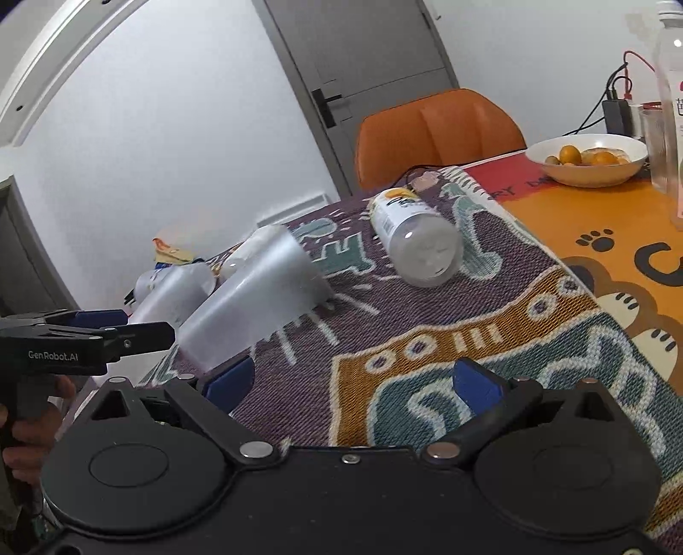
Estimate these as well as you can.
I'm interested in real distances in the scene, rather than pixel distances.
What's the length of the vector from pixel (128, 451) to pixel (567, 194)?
45.7cm
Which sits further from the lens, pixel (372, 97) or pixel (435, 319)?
Pixel (372, 97)
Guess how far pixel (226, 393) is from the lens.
10.7cm
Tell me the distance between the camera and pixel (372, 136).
79.5cm
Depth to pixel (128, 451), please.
4.6cm
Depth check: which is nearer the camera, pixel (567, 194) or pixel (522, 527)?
Pixel (522, 527)
